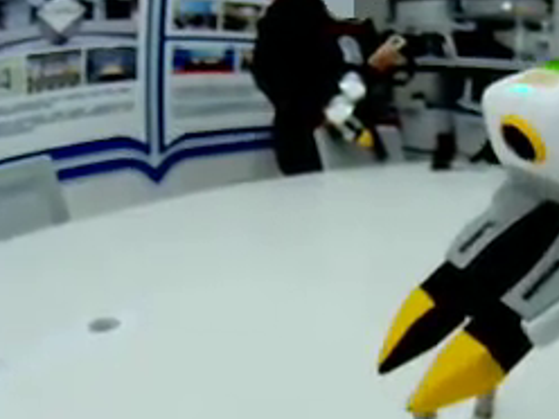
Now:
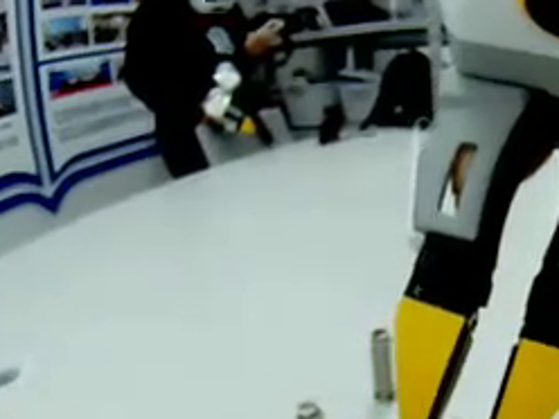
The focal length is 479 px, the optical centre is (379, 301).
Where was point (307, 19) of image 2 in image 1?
[433, 44]
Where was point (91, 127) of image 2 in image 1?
[207, 109]
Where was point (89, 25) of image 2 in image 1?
[219, 11]
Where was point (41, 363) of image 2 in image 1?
[140, 319]
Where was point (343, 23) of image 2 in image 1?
[467, 54]
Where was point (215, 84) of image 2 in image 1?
[339, 92]
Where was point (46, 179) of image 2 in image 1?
[154, 149]
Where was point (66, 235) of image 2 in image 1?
[176, 206]
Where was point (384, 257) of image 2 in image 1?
hidden
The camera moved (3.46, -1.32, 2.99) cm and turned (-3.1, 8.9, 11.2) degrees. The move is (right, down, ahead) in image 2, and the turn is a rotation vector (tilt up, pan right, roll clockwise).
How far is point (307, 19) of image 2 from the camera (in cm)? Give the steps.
In image 1: (433, 44)
Lens distortion: too large to triangulate
Estimated depth ≈ 218.4 cm
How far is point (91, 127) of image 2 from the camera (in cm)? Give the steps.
In image 1: (207, 109)
Lens distortion: too large to triangulate
Estimated depth ≈ 198.3 cm
